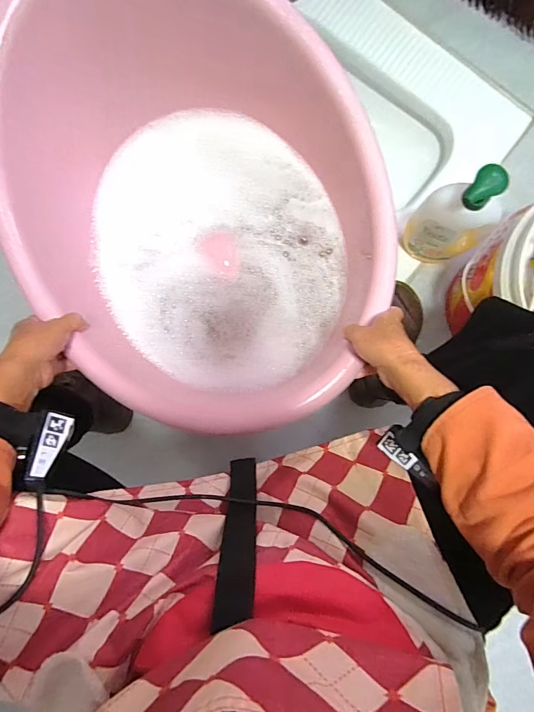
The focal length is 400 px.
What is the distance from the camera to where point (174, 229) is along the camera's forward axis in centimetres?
63.6

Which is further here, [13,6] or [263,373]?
[263,373]

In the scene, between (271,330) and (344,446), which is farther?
(271,330)

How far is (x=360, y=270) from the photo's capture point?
23.39 inches

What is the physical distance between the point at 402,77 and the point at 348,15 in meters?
0.160

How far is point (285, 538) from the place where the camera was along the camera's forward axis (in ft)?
1.212

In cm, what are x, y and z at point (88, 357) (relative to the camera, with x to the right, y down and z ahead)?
(-21.1, 0.3, 48.5)

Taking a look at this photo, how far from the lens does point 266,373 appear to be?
61.7 cm

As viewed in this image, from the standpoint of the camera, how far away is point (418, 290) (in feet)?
2.546

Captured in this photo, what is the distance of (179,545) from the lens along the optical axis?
1.246ft

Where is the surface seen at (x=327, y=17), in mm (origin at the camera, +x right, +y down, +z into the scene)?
(121, -670, 807)

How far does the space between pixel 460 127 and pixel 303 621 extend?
35.40 inches

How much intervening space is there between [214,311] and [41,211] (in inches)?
10.03

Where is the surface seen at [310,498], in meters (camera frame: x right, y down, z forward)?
(0.049, 0.158, 0.438)

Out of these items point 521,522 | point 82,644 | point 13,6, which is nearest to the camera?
point 521,522

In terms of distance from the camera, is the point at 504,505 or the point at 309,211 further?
the point at 309,211

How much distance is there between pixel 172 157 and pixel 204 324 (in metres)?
0.263

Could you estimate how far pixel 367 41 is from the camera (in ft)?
2.641

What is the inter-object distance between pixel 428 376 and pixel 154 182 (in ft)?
1.667

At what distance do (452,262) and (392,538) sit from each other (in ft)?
1.897

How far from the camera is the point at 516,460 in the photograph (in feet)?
0.955

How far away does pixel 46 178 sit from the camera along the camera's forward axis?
19.62 inches

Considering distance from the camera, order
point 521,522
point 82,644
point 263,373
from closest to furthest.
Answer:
point 521,522
point 82,644
point 263,373
